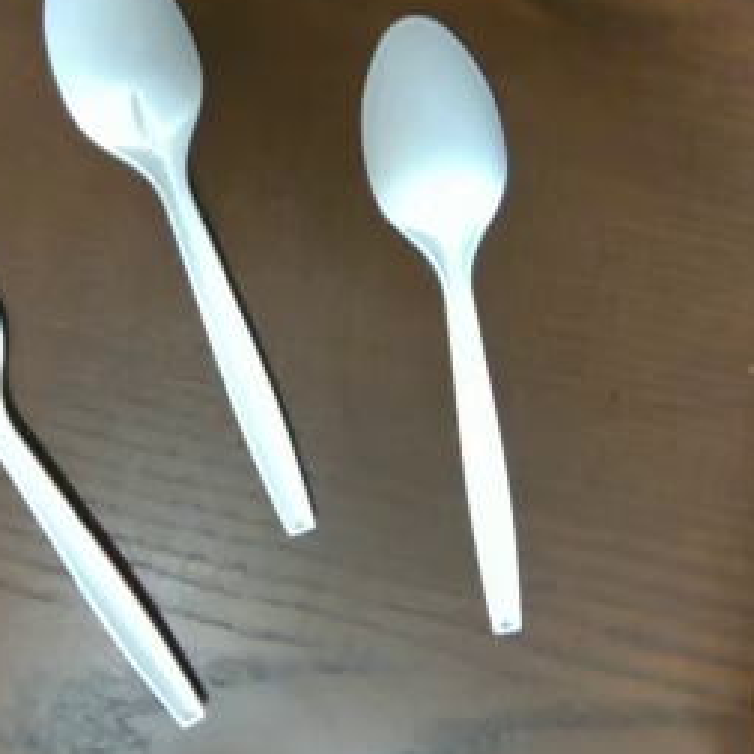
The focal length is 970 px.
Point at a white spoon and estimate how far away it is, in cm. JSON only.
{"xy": [430, 120], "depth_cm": 25.4}
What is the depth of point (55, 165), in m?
0.258
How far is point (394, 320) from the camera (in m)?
0.265
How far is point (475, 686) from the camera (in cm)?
27.6
